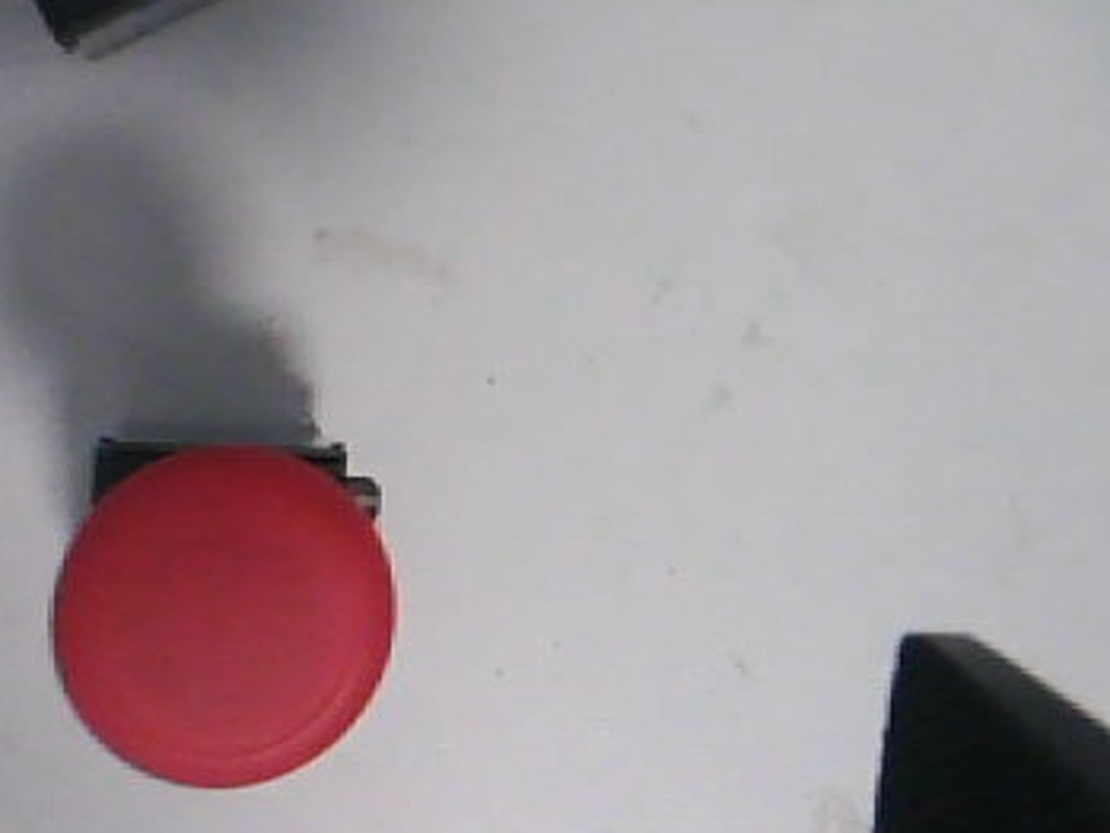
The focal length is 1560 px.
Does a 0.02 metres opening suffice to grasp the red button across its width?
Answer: No
